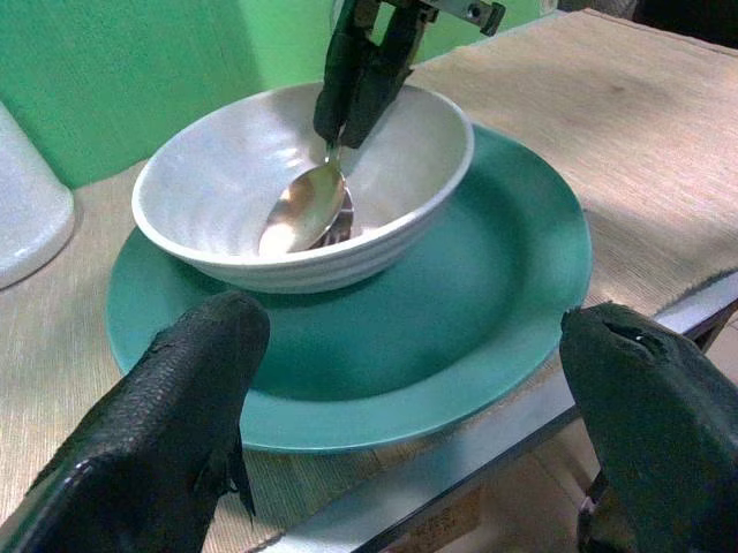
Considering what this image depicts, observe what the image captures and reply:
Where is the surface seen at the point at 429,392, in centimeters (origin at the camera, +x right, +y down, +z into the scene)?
(1.9, 4.0, 16.3)

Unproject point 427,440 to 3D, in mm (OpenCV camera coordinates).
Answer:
(19, 59, 169)

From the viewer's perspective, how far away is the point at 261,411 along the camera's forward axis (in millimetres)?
166

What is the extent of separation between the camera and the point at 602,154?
0.293 metres

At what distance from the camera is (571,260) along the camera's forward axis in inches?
7.96

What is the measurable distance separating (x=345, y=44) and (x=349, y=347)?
13.7 centimetres

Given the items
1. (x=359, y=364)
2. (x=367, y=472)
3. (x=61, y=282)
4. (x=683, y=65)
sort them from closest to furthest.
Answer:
(x=367, y=472)
(x=359, y=364)
(x=61, y=282)
(x=683, y=65)

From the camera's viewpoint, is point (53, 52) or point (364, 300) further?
point (53, 52)

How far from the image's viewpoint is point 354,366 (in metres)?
0.194

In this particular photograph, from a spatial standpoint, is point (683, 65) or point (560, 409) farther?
point (683, 65)

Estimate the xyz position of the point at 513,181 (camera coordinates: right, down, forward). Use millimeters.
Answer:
(71, -48, 239)

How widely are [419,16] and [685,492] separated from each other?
19.8cm

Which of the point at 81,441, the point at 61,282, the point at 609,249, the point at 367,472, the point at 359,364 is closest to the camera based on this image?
the point at 81,441

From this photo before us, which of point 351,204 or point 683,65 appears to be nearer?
point 351,204

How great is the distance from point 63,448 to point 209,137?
0.209m

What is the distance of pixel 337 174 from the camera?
244 millimetres

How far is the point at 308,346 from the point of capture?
0.202 metres

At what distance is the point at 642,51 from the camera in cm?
39.2

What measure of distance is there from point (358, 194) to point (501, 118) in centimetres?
15.5

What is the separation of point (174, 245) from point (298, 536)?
0.108m

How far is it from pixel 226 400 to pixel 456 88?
361 mm

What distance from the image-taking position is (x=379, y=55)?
215mm

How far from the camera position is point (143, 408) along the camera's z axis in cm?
6.1
